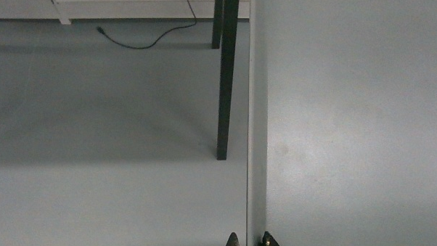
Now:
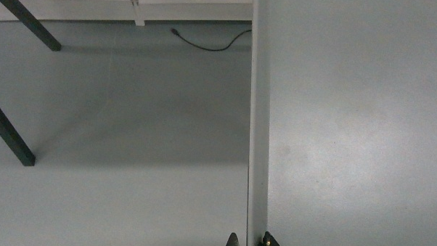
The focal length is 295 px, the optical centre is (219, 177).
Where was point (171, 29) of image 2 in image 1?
[97, 27]
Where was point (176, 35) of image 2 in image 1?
[100, 34]
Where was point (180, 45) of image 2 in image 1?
[104, 43]
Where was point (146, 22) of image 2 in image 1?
[71, 20]
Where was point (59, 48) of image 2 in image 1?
out of view
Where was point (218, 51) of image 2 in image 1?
[142, 49]
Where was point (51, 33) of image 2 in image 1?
out of view
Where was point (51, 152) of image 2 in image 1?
out of view
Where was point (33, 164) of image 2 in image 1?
out of view
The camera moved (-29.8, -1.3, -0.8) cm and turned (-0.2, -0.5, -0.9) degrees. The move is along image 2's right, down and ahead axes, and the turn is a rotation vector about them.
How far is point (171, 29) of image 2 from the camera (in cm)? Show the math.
Same point in image 1: (97, 27)
Lens distortion: small
With the camera's turn undone = (97, 27) rotated by (0.2, 0.5, 0.9) degrees = (102, 24)
Shift in x = 102 - 171 = -69 px
Pixels from centre = 102 - 219 = -117 px
Depth = (focal length * move right - pixels from centre * move ahead) / shift = (295 * (-29.8) - (-117) * (-0.8)) / (-69) = (-8791 - 93.6) / (-69) = -8884.6 / (-69) = 128.8 cm
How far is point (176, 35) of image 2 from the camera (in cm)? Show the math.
Same point in image 1: (100, 34)
Lens distortion: small
With the camera's turn undone = (100, 34) rotated by (0.2, 0.5, 0.9) degrees = (105, 31)
Shift in x = 105 - 176 = -71 px
Pixels from centre = 105 - 219 = -114 px
Depth = (focal length * move right - pixels from centre * move ahead) / shift = (295 * (-29.8) - (-114) * (-0.8)) / (-71) = (-8791 - 91.2) / (-71) = -8882.2 / (-71) = 125.1 cm
